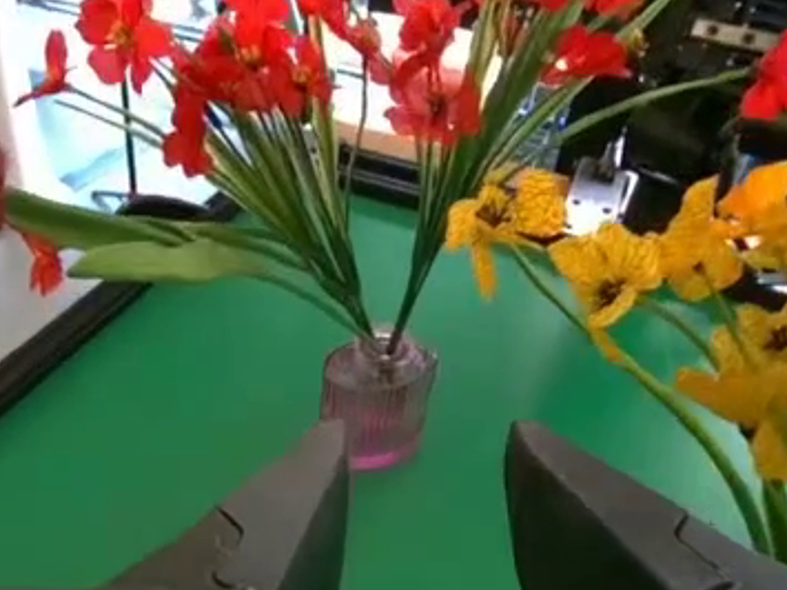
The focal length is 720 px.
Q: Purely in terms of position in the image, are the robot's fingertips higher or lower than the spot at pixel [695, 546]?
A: higher
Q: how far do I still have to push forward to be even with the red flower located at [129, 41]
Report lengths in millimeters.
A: 191mm
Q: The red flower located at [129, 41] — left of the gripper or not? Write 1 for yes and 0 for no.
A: 1
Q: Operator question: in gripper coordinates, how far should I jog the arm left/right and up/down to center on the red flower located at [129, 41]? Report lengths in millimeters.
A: 98mm to the left, then 65mm up
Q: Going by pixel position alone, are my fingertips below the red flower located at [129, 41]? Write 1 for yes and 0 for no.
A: 1
